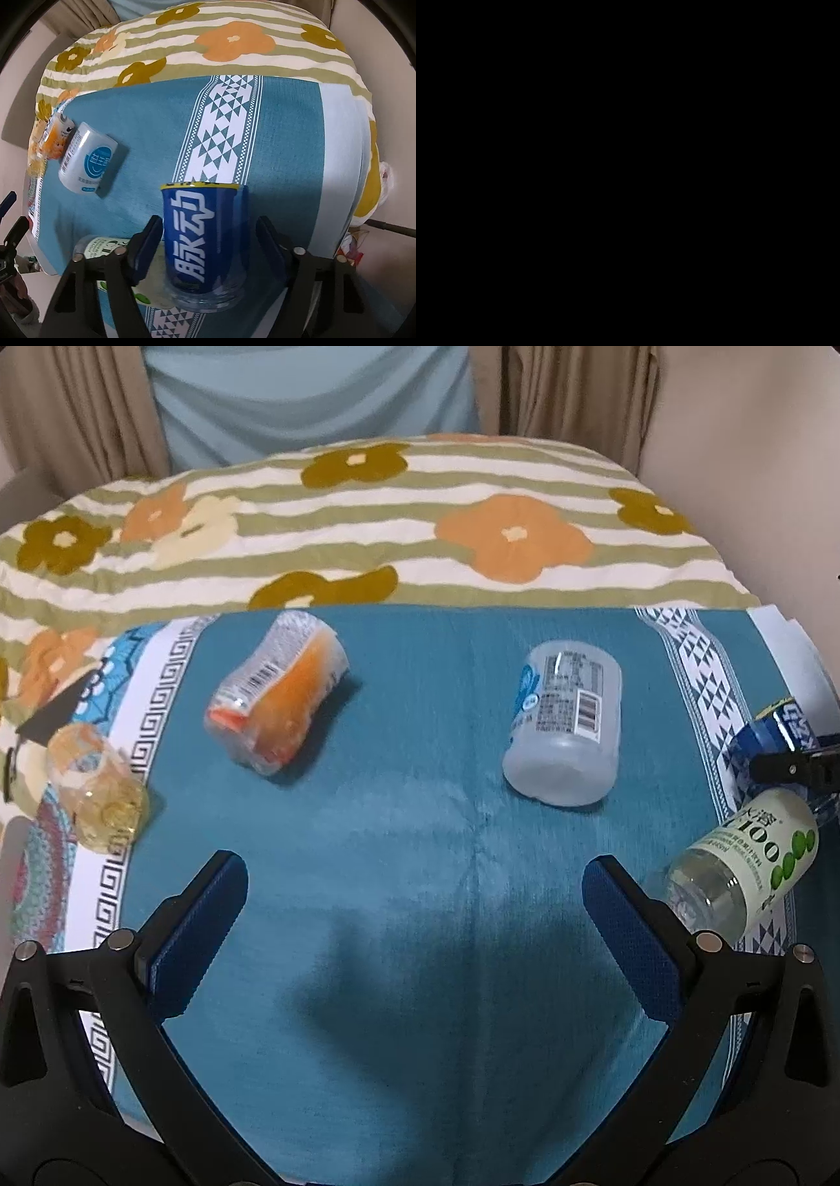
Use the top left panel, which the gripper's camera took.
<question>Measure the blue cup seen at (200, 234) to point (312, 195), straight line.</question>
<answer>Approximately 10.9 cm.</answer>
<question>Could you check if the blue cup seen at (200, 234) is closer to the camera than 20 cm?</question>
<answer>Yes.</answer>
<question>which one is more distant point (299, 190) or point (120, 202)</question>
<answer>I'd go with point (120, 202).</answer>
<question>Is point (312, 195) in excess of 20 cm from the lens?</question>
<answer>No.</answer>
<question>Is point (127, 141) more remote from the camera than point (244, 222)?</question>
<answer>Yes.</answer>
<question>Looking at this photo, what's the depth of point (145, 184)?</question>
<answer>Looks like 16.3 cm.</answer>
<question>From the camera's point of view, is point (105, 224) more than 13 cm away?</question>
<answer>Yes.</answer>
